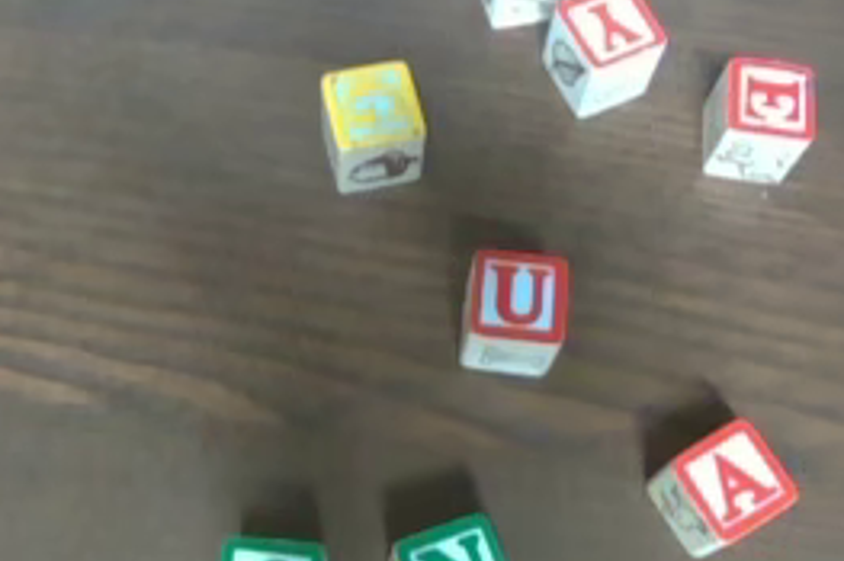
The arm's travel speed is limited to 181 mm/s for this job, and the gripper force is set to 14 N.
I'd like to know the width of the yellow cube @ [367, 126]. 32 mm
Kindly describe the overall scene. Several toy letter blocks are spread apart on a dark surface with visible wood grain. Their top faces have red, yellow or green borders, while the visible sides are pale, some with printed pictures. Some blocks are cut off by the top and bottom edges of the view.
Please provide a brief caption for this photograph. Alphabet blocks scattered on dark wood
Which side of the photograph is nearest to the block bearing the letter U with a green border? The block bearing the letter U has a red border rather than a green one, and it lies near the middle of the photograph.
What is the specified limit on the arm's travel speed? 181 mm/s
